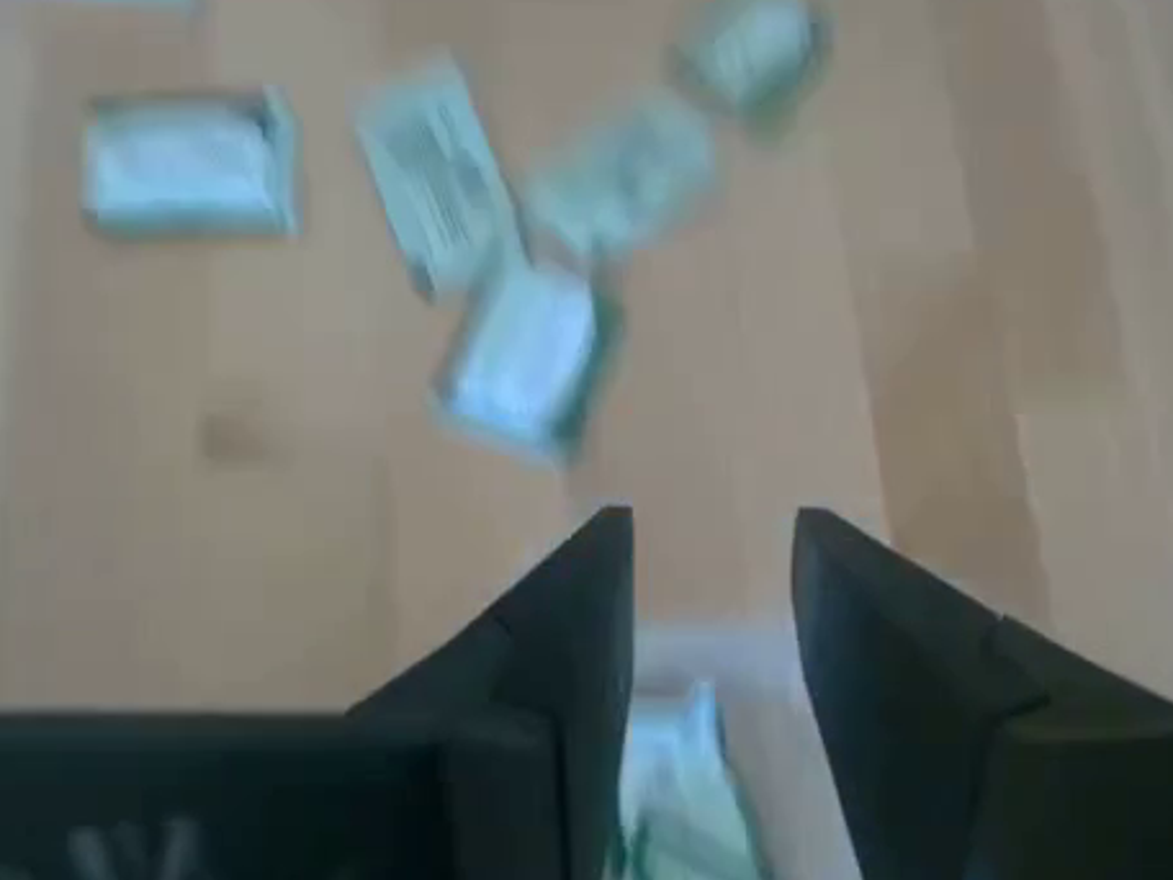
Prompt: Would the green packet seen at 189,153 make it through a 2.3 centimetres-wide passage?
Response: No

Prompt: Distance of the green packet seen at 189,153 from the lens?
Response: 23.1 centimetres

